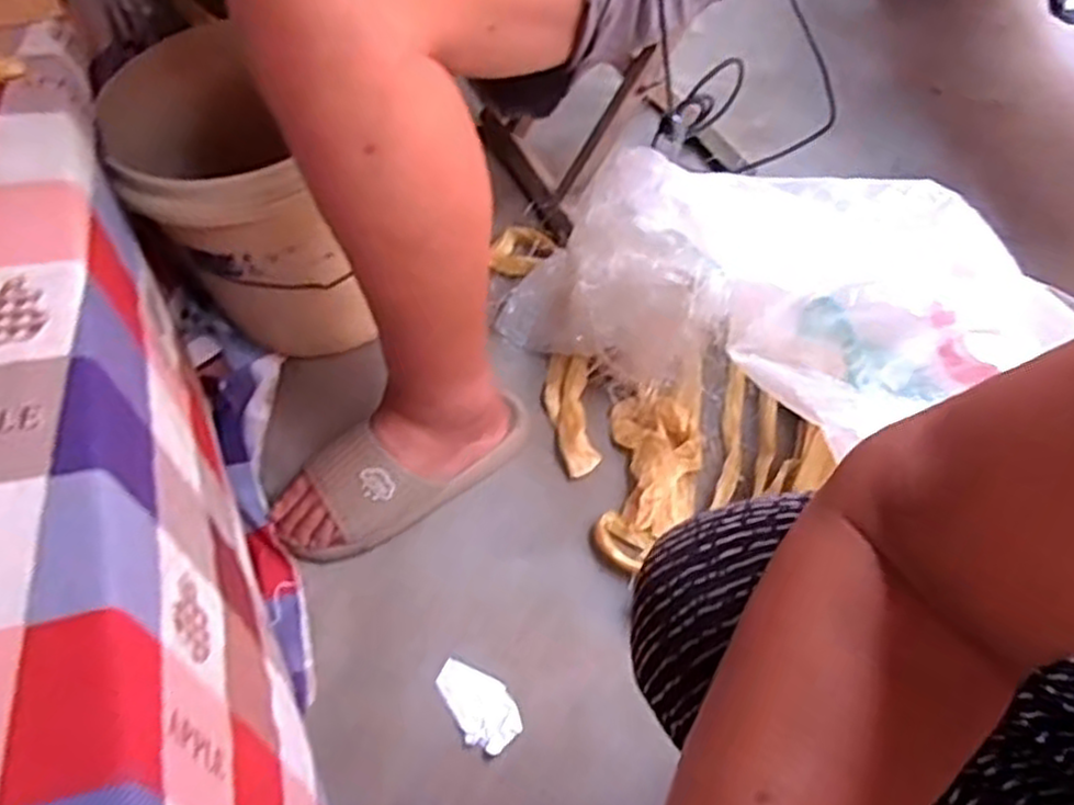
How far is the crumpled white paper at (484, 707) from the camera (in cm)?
68.6
